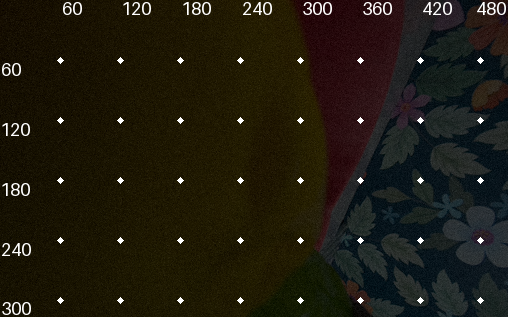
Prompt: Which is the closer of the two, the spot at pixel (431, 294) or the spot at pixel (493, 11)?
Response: The spot at pixel (493, 11).

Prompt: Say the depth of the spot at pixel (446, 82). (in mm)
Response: Approx. 345 millimeters.

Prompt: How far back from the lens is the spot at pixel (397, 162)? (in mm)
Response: Approx. 394 millimeters.

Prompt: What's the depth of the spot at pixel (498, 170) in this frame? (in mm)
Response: Approx. 320 millimeters.

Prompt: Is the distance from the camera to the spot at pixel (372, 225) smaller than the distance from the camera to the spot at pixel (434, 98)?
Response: No.

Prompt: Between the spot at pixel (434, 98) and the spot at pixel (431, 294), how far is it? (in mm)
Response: Approx. 287 millimeters.

